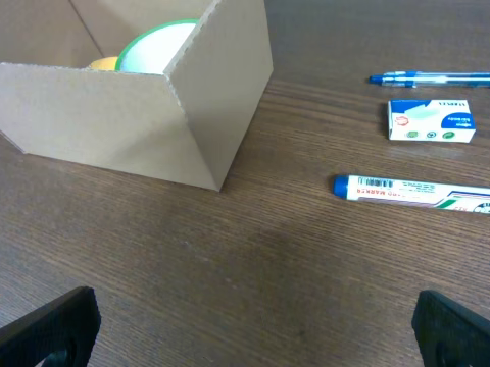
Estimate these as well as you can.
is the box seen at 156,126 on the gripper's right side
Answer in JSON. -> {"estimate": false}
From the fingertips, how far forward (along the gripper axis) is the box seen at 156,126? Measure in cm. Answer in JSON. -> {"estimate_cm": 11.4}
